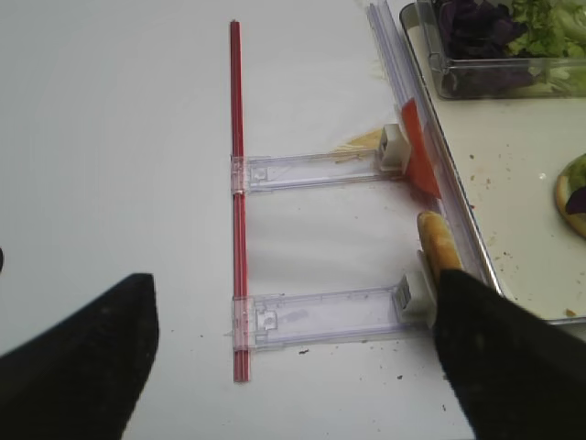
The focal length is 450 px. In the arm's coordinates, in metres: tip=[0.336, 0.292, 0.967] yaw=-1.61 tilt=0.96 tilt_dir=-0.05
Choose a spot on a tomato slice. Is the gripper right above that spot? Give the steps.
Tomato slice: at (419, 156)
Spot straight below the gripper: (291, 420)
Offset right in the image ≈ 0.106 m
Offset up in the image ≈ 0.185 m
Image right, in the arm's axes = (cos(yaw), sin(yaw)) = (cos(-1.61), sin(-1.61)) = (-0.039, -0.999)
Image up, in the arm's axes = (-sin(yaw), cos(yaw)) = (0.999, -0.039)
Move = offset right × image right + offset up × image up = 0.106 × (-0.039, -0.999) + 0.185 × (0.999, -0.039) = (0.181, -0.113) m
New position = tip + move = (0.336, 0.292) + (0.181, -0.113) = (0.517, 0.179) m
Length of the move = √(0.181² + (-0.113)²) = 0.213 m
Lined up (within 0.02 m)? 0.213 ≥ 0.02, so no
